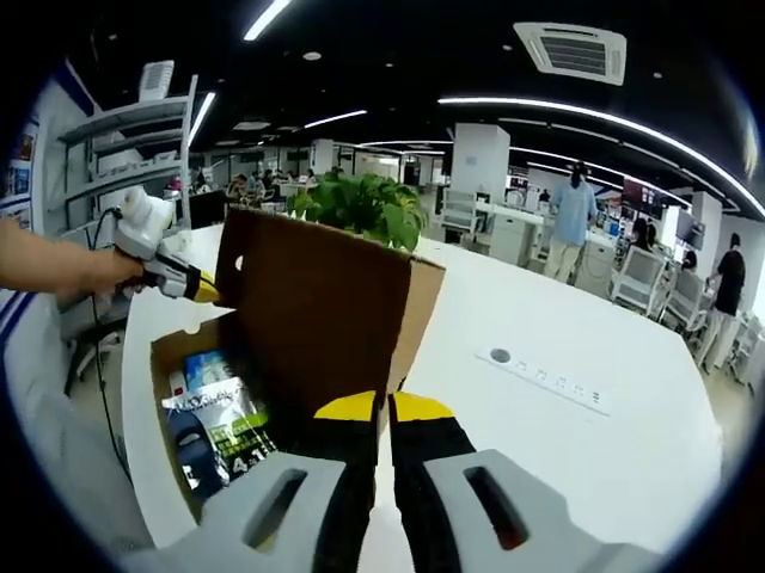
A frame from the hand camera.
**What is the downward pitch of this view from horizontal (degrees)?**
25

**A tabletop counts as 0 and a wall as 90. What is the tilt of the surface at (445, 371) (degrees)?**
0

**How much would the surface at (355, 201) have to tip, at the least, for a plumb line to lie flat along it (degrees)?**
2

